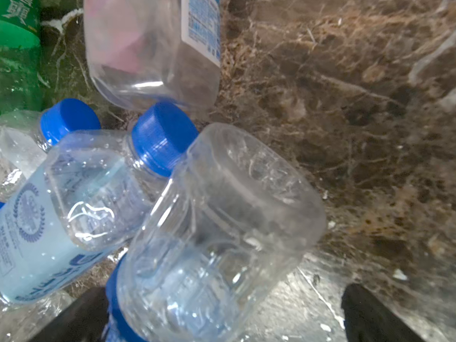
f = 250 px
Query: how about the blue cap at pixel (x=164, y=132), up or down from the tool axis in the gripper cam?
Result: up
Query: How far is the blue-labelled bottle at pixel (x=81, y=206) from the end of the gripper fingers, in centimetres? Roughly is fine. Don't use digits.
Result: seven centimetres
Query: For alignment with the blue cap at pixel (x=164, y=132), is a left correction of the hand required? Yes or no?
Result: yes
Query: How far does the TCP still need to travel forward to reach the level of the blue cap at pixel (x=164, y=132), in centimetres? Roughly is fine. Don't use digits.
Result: four centimetres
